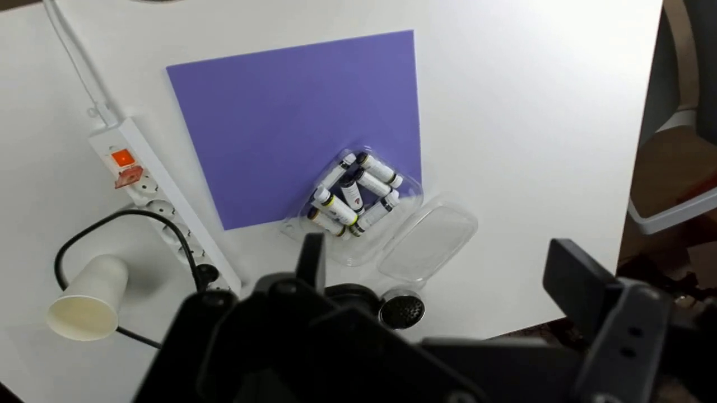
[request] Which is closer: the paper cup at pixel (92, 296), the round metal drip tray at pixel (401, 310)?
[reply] the paper cup
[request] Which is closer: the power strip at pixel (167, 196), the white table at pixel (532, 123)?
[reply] the power strip
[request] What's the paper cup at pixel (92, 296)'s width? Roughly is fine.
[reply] 8cm
